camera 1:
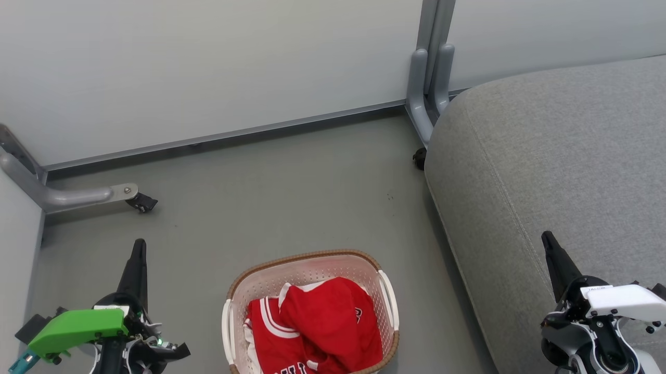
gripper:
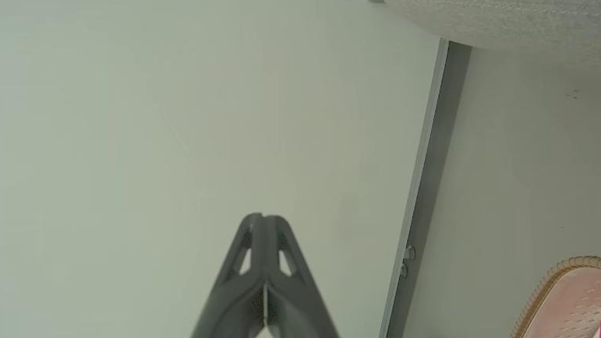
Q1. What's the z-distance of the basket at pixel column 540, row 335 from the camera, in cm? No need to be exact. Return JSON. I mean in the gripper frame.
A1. {"answer_cm": 46}

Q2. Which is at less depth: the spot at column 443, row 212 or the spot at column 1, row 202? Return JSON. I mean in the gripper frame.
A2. {"answer": "spot at column 1, row 202"}

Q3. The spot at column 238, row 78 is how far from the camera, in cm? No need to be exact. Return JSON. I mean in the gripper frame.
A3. {"answer_cm": 73}

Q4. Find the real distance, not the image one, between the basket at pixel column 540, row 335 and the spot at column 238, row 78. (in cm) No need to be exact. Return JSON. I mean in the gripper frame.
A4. {"answer_cm": 60}

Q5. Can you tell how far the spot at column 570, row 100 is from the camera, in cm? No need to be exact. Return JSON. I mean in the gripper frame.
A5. {"answer_cm": 59}

